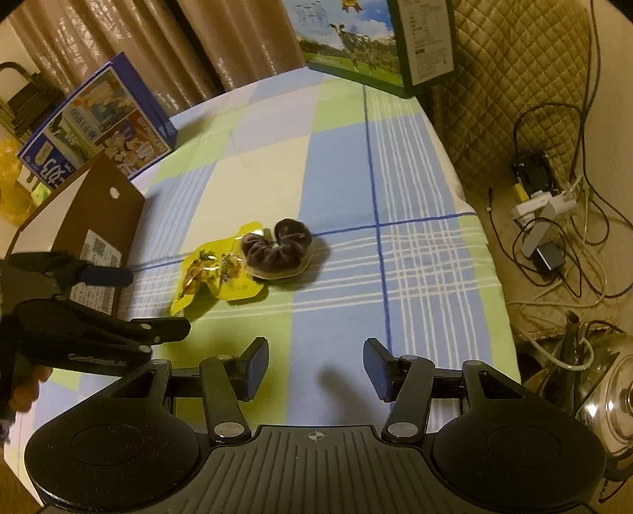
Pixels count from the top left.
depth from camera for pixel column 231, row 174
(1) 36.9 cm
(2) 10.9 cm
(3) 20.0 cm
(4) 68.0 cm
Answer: 1
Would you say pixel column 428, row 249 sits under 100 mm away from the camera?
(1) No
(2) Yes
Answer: 1
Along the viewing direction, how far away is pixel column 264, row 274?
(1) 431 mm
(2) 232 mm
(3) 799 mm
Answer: 2
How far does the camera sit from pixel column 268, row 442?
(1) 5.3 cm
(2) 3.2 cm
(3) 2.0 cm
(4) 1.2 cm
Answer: 1
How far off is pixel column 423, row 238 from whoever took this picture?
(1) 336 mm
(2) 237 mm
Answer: 2
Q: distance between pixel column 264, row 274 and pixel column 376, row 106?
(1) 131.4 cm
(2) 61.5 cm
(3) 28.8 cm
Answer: 3
